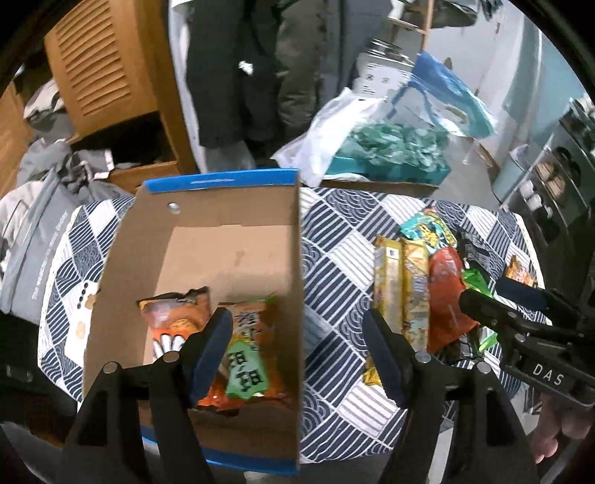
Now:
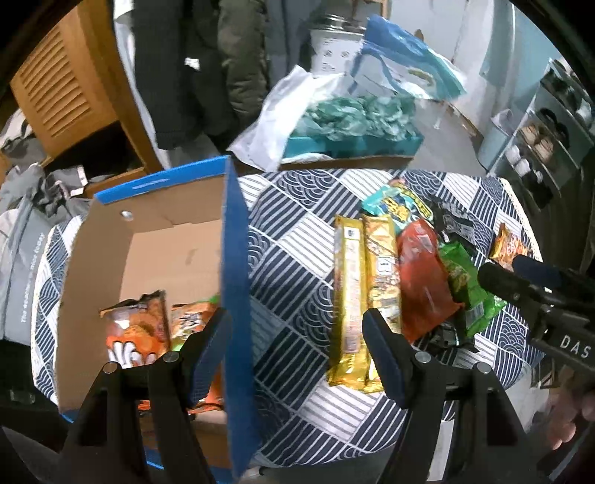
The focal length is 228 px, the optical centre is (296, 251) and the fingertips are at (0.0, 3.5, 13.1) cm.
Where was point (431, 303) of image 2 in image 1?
[454, 319]
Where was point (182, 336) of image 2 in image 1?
[238, 333]
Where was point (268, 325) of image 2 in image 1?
[316, 329]
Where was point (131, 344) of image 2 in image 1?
[180, 338]
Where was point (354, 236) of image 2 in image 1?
[395, 256]
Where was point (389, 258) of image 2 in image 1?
[422, 277]
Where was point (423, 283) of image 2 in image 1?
[448, 301]
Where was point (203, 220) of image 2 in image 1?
[255, 224]
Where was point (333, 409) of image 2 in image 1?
[365, 408]
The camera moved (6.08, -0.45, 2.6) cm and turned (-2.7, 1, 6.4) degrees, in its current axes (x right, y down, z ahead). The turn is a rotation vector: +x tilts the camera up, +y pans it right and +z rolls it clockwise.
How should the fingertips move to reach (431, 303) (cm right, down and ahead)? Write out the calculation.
Match in image 1: (454, 319)
Lens distortion: too large to triangulate
Depth ≈ 22.7 cm
Right of the camera ≈ 15.8 cm
Down from the camera ≈ 6.1 cm
Offset = (right, down, depth) - fingertips = (15.8, 6.1, 22.7) - (0.0, 3.5, 13.1) = (15.8, 2.6, 9.6) cm
Between the fingers? no
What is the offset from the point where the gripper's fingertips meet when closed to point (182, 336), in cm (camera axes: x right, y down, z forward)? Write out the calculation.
Match in image 1: (238, 333)
Lens distortion: too large to triangulate
Depth ≈ 19.3 cm
Right of the camera ≈ -11.2 cm
Down from the camera ≈ 8.4 cm
Offset = (right, down, depth) - fingertips = (-11.2, 8.4, 19.3) - (0.0, 3.5, 13.1) = (-11.2, 4.9, 6.2) cm
Between the fingers? no
